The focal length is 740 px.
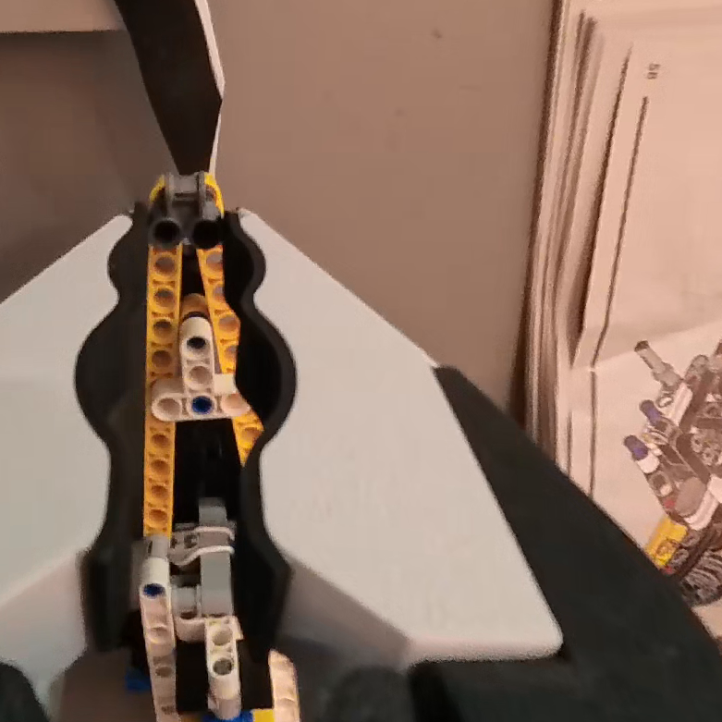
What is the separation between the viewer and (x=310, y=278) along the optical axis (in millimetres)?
111

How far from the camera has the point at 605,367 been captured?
224mm

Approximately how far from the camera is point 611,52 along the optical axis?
7.47 inches

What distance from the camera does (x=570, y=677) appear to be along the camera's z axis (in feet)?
0.229

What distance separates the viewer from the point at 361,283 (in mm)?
210

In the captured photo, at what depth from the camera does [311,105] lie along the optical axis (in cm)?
18.3

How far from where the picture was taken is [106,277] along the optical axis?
0.339 ft
